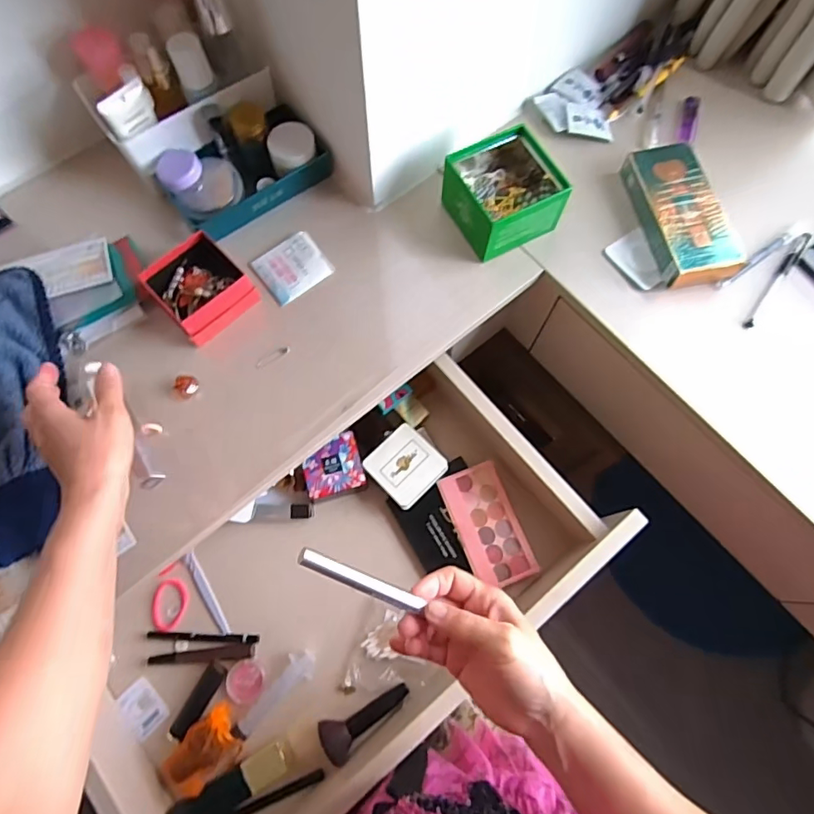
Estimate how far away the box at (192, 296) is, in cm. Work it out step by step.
Edge pixels: (170, 250), (229, 325)
Actual size ≈ 10.4 cm
Size in the image = √((229 - 170)² + (325 - 250)²) = 95 px
Focal length ≈ 510 px
Depth = focal length × actual size / size in the image = 510 × 10.4 / 95 = 55.8 cm
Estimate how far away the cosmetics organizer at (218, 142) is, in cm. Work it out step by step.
Edge pixels: (86, 77), (215, 239)
Actual size ≈ 23.9 cm
Size in the image = √((215 - 86)² + (239 - 77)²) = 207 px
Depth = focal length × actual size / size in the image = 510 × 23.9 / 207 = 58.9 cm
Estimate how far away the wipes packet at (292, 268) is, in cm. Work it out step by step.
Edge pixels: (265, 287), (320, 249)
Actual size ≈ 7.7 cm
Size in the image = √((320 - 265)² + (287 - 249)²) = 67 px
Depth = focal length × actual size / size in the image = 510 × 7.7 / 67 = 58.6 cm
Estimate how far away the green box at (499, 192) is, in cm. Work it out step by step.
Edge pixels: (450, 217), (556, 165)
Actual size ≈ 13.7 cm
Size in the image = √((556 - 450)² + (217 - 165)²) = 118 px
Depth = focal length × actual size / size in the image = 510 × 13.7 / 118 = 59.2 cm
